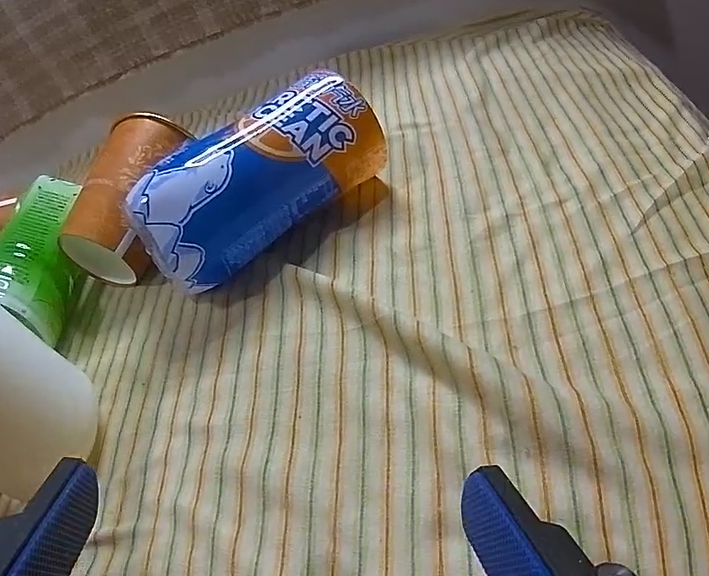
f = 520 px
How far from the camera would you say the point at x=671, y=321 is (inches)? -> about 6.9 in
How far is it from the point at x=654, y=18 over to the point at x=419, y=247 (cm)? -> about 36.7 cm
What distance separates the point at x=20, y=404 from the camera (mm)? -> about 165 mm
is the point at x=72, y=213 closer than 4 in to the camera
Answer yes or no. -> no
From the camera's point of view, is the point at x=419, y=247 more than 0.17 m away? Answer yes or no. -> yes
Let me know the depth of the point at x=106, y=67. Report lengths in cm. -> about 37.7 cm
